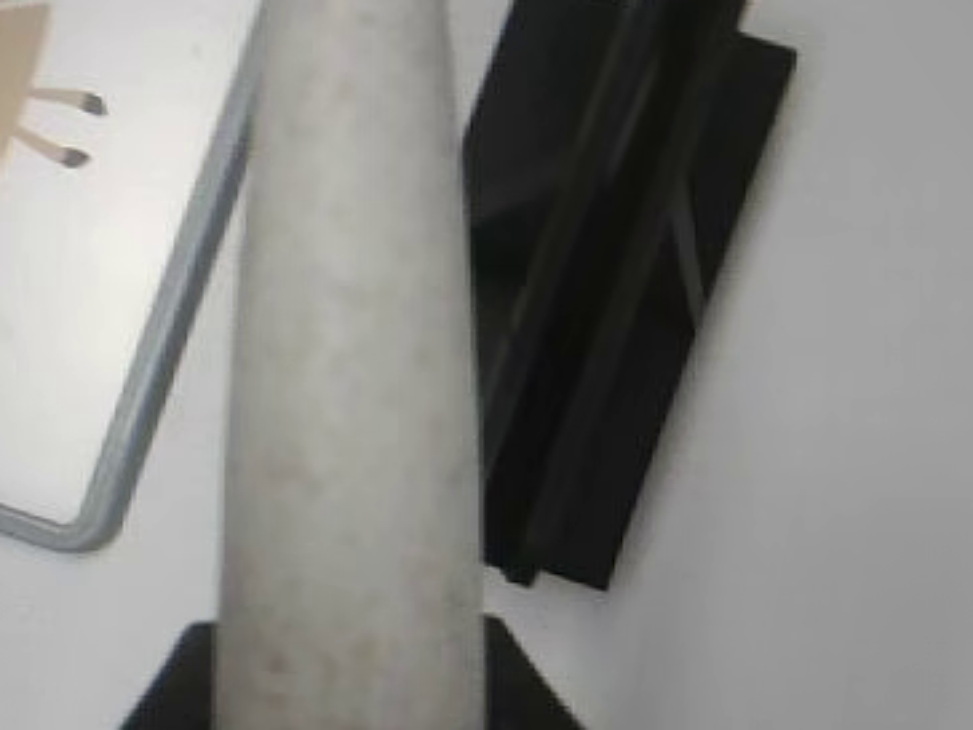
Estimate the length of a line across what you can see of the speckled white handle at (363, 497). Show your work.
Physical size ≈ 1.9 cm
Opposite edges: (228, 497), (477, 497)
Size in the image = 477 − 228 = 249 px
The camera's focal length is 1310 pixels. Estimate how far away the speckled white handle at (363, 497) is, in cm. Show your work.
Distance = focal length × physical size ÷ size in the image = 1310 × 1.9 ÷ 249 = 10.0 cm
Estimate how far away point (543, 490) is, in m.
0.243
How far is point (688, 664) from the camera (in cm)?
35.7
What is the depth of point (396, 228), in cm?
10.0
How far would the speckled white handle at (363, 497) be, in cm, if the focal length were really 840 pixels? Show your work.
Distance = focal length × physical size ÷ size in the image = 840 × 1.9 ÷ 249 = 6.4 cm
